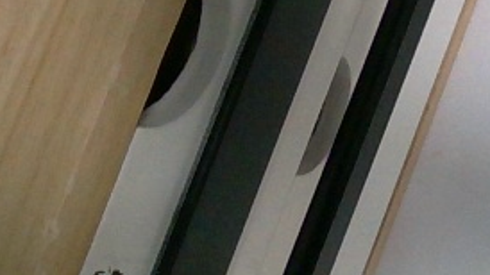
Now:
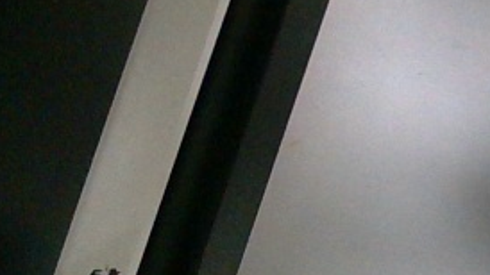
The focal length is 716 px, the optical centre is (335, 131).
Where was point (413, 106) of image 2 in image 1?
out of view
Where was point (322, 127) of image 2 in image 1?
[460, 141]
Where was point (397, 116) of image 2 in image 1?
out of view
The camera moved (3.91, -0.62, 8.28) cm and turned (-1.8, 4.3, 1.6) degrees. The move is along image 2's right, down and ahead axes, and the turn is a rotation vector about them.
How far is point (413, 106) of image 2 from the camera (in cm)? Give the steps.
Same point in image 1: out of view, so can't triangulate
Depth by eye ≈ 25.6 cm
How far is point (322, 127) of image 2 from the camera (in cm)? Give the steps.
Same point in image 1: (460, 141)
Lens distortion: small
Without the rotation = (460, 141) rotated by (1.8, -4.3, -1.6) degrees = (405, 116)
Disparity in x = 405 - 322 = 83 px
Pixels from centre = 405 - 335 = 70 px
Depth = (focal length * move right - pixels from centre * move ahead) / disparity = (716 * 3.91 - 70 * 8.28) / 83 = (2799.56 - 579.6) / 83 = 2219.96 / 83 = 26.7 cm
